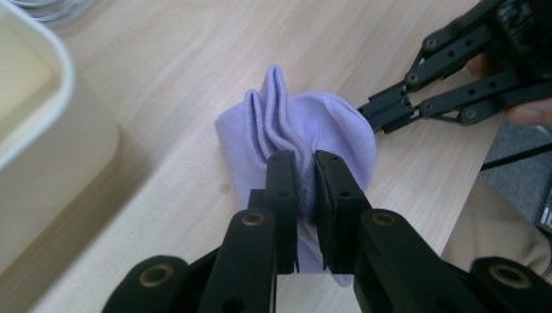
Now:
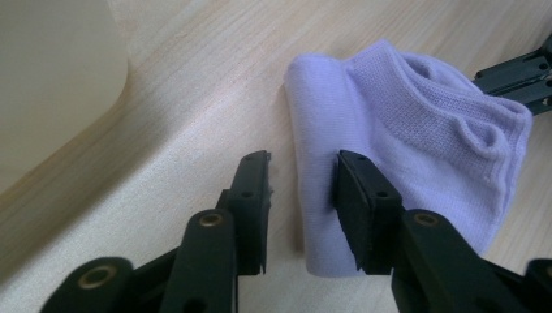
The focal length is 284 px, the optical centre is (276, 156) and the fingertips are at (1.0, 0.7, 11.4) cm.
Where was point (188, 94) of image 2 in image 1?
[161, 142]
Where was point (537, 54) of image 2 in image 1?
[402, 83]
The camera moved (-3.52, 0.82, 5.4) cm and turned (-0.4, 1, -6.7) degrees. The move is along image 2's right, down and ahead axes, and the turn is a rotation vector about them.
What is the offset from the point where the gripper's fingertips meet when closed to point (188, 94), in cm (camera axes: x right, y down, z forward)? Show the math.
Same point in image 1: (161, 142)
Lens distortion: small
Without the rotation = (161, 142) rotated by (0.4, -1, 6.7) degrees = (158, 126)
Shift in y = 126 - 94 = 32 px
Pixels from centre = 126 - 156 = -30 px
Depth = (focal length · move down - pixels from centre · move ahead) / shift = (284 · 0.82 - (-30) · 5.4) / 32 = (232.88 - (-162)) / 32 = 394.88 / 32 = 12.3 cm
Right of the camera = (x - centre x) · depth / focal length = (188 - 276) · 12.3 / 284 = -3.8 cm
Down from the camera = (y - centre y) · depth / focal length = (94 - 156) · 12.3 / 284 = -2.7 cm
Offset = (right, down, depth) - fingertips = (-3.8, -2.7, 12.3) - (1.0, 0.7, 11.4) = (-4.8, -3.4, 0.9) cm
Between the fingers? no
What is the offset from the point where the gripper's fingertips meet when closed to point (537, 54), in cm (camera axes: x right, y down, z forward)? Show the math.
Same point in image 1: (402, 83)
Lens distortion: small
Without the rotation = (402, 83) rotated by (0.4, -1, 6.7) degrees = (404, 96)
Shift in x = 404 - 537 = -133 px
Pixels from centre = 404 - 276 = 128 px
Depth = (focal length · move right - pixels from centre · move ahead) / shift = (284 · (-3.52) - 128 · 5.4) / (-133) = (-999.68 - 691.2) / (-133) = -1690.88 / (-133) = 12.7 cm
Right of the camera = (x - centre x) · depth / focal length = (537 - 276) · 12.7 / 284 = 11.7 cm
Down from the camera = (y - centre y) · depth / focal length = (54 - 156) · 12.7 / 284 = -4.6 cm
Offset = (right, down, depth) - fingertips = (11.7, -4.6, 12.7) - (1.0, 0.7, 11.4) = (10.7, -5.3, 1.3) cm
Between the fingers? no
